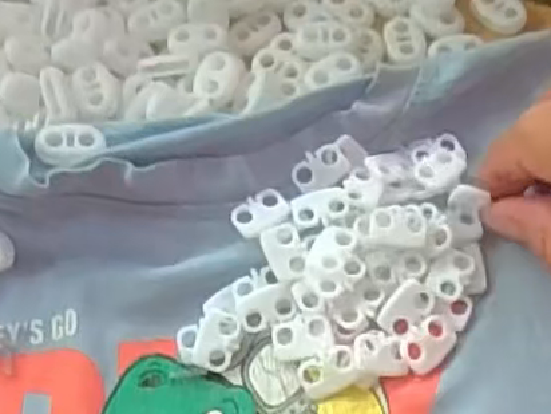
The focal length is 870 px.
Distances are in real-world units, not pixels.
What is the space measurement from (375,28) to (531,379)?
143 mm

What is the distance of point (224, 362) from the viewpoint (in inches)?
10.61

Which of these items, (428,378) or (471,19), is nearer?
(428,378)

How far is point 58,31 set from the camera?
1.050 ft

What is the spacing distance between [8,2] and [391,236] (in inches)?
6.91

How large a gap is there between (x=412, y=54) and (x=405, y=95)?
3.2 centimetres

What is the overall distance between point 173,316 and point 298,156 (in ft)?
0.219

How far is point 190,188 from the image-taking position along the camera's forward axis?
28.1 cm

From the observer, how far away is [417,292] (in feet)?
0.894

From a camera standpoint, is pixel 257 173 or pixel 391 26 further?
pixel 391 26

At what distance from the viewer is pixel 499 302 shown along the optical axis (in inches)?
10.96

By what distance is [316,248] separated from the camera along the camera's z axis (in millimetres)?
275

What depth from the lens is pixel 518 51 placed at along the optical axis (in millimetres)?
304

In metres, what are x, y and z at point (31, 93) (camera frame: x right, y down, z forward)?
(-0.085, -0.039, 0.301)

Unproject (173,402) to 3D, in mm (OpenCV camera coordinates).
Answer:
(-32, 60, 268)

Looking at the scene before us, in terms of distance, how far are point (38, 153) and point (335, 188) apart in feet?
0.318

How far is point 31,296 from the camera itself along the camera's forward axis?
287 millimetres

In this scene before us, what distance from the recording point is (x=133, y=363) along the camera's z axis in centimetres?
27.3

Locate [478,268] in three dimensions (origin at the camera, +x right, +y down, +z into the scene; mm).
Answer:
(65, 20, 279)

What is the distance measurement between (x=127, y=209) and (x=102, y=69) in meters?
0.055

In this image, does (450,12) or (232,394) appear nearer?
(232,394)
